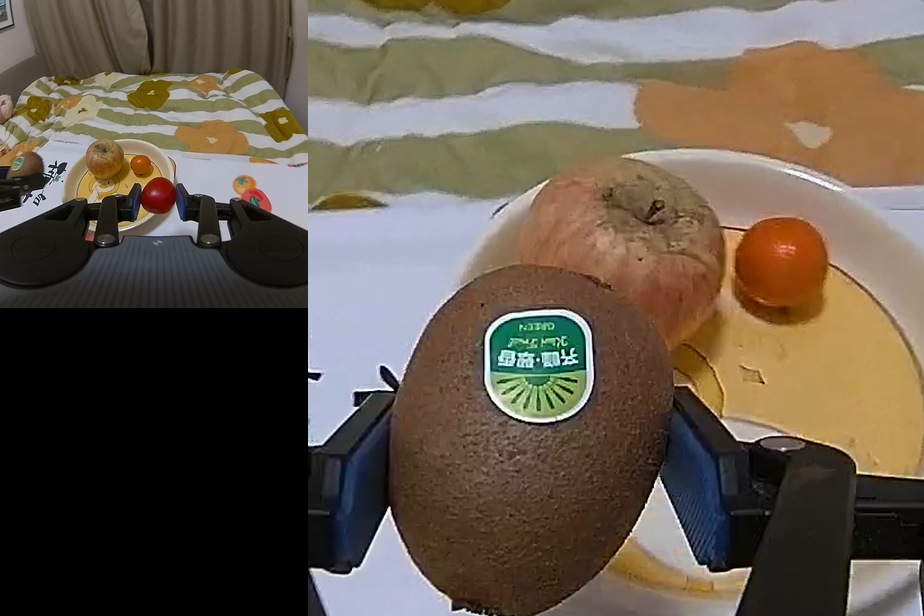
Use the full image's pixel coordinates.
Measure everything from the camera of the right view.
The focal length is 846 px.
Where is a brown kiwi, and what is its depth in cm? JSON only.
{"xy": [531, 436], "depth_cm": 12.1}
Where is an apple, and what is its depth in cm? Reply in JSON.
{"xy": [623, 240], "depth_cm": 25.9}
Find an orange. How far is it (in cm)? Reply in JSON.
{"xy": [781, 263], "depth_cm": 29.9}
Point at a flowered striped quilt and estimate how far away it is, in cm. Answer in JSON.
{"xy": [435, 24], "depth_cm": 81.0}
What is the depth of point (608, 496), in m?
0.123
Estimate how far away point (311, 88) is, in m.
0.741
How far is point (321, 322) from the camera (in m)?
0.323
